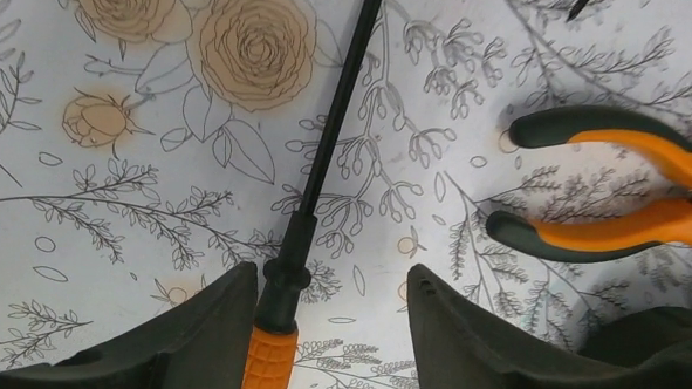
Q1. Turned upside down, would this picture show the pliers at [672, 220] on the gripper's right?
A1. No.

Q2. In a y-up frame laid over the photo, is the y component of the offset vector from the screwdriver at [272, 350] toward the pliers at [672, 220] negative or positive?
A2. Positive.

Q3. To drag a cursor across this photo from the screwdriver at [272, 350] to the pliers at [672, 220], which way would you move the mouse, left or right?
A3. Right.

